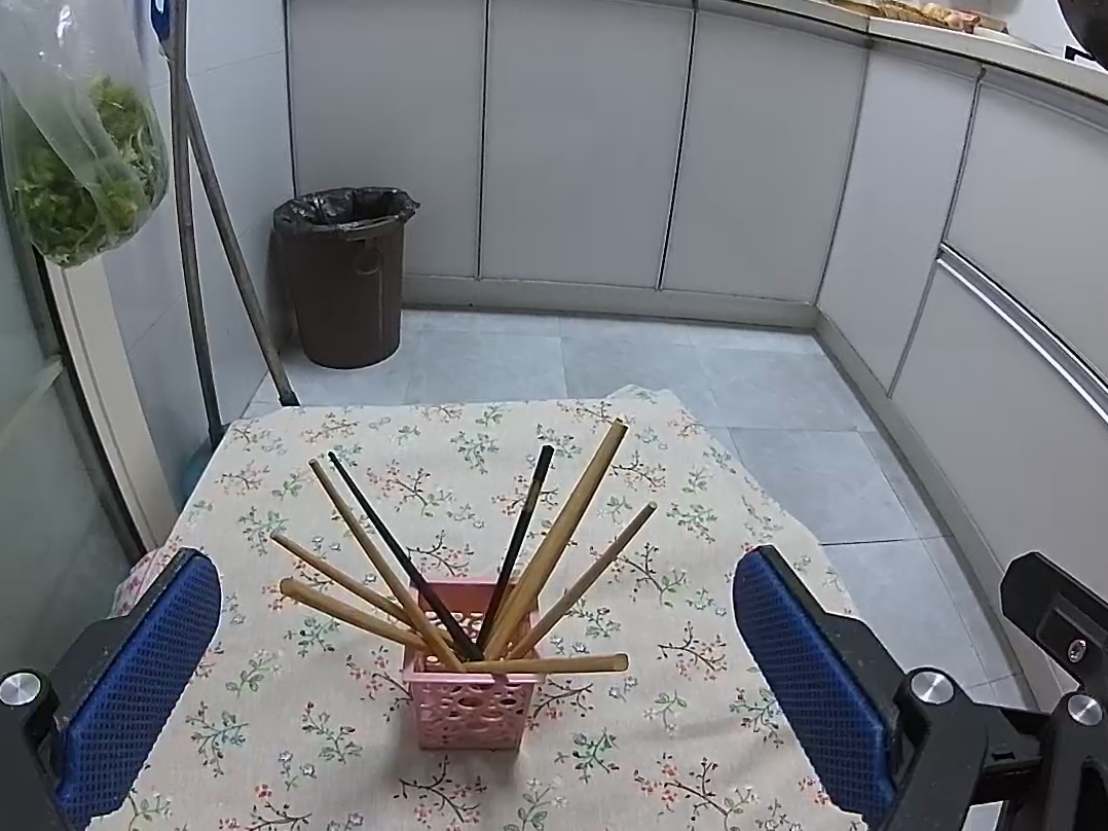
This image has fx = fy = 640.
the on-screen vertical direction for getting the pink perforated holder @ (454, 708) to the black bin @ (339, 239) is up
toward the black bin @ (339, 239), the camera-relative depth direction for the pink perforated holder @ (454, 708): farther
